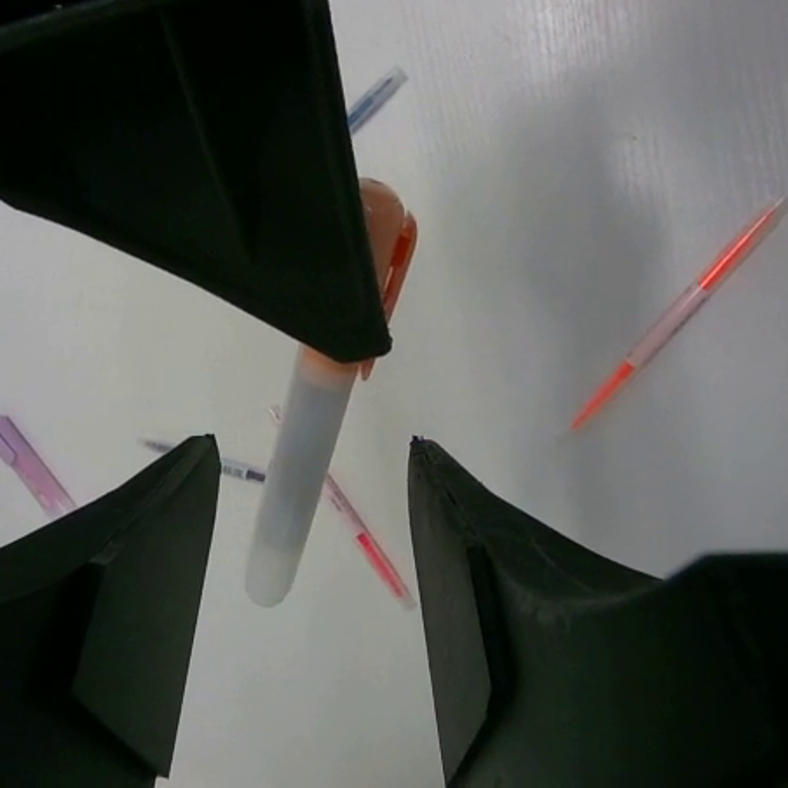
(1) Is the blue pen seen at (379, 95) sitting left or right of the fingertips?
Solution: Right
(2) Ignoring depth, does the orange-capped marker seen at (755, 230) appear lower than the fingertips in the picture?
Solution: No
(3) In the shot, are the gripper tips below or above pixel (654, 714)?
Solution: Above
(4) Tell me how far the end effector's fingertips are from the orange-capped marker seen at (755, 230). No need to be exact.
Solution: About 27 cm
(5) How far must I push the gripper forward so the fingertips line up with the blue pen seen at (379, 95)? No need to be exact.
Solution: About 29 cm
